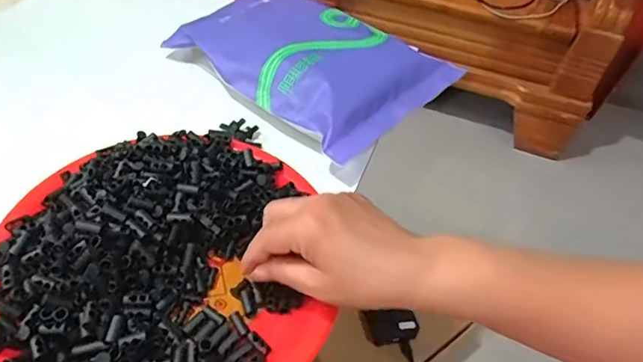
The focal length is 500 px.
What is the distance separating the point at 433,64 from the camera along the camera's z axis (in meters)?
0.557

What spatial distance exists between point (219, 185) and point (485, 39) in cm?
98.5

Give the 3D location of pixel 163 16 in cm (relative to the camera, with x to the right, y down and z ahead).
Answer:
(-21.9, -22.8, 67.2)

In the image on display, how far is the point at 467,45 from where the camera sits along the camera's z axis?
121.3cm

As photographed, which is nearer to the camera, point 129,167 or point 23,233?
point 23,233

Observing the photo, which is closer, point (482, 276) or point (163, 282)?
point (482, 276)

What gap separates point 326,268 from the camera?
1.025ft

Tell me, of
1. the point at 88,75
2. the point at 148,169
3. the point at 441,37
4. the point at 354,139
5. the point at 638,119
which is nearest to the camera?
the point at 148,169

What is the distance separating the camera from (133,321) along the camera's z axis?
336 millimetres

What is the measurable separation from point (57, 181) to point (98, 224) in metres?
0.086

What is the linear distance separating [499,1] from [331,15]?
2.651 ft

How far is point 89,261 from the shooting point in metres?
0.335

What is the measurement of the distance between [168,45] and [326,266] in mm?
385

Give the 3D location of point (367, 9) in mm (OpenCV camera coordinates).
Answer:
(116, -434, 1258)

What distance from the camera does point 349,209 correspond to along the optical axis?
0.326 m

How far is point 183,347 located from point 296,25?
39.5cm

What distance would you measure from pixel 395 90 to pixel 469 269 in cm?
25.3

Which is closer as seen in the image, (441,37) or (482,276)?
(482,276)

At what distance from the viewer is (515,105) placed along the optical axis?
125.1 cm

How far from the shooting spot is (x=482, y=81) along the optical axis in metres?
1.246

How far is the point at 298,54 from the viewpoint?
51.9cm

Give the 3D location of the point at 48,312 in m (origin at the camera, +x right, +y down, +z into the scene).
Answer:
(-0.182, 0.087, 0.325)

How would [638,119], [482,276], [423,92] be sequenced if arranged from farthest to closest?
1. [638,119]
2. [423,92]
3. [482,276]
